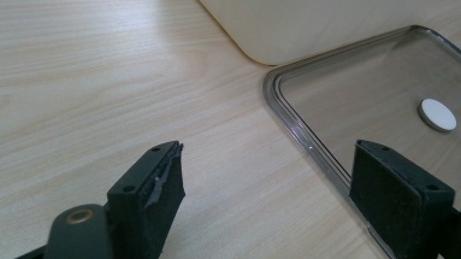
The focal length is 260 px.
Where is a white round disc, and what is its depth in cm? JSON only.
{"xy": [437, 116], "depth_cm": 23.8}
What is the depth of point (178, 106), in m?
0.17
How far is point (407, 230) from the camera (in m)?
0.07
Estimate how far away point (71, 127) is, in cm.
14.4
